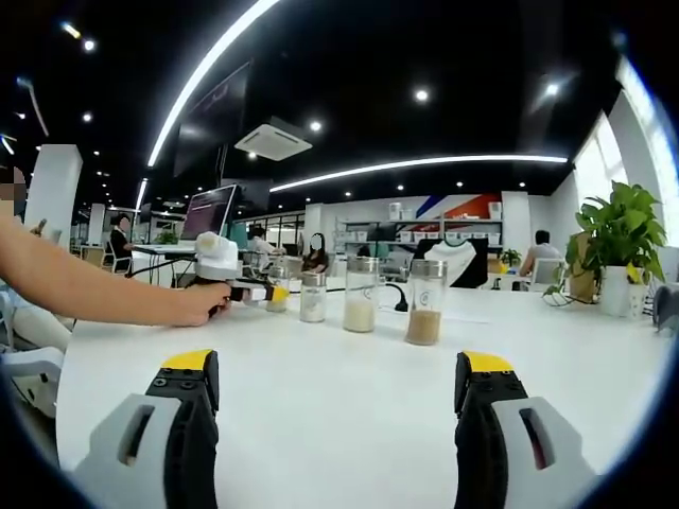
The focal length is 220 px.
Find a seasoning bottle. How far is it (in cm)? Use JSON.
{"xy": [362, 296], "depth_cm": 33.4}
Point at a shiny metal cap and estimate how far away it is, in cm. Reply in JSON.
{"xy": [428, 269], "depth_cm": 28.4}
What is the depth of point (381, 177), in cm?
504.5
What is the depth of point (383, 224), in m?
3.820
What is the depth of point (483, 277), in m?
0.872
